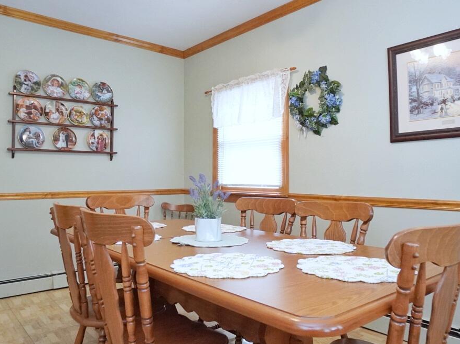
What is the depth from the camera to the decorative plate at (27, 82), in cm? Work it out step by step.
Edge pixels: (13, 82), (41, 82)
Actual size across the view ≈ 25.7 cm
Size in the image = 41 − 13 = 28 px
Focal length ≈ 350 px
Depth = focal length × actual size / size in the image = 350 × 25.7 / 28 = 321.2 cm
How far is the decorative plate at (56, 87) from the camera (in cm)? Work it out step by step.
Edge pixels: (42, 85), (67, 85)
Actual size across the view ≈ 24.2 cm
Size in the image = 67 − 42 = 25 px
Depth = focal length × actual size / size in the image = 350 × 24.2 / 25 = 338.8 cm
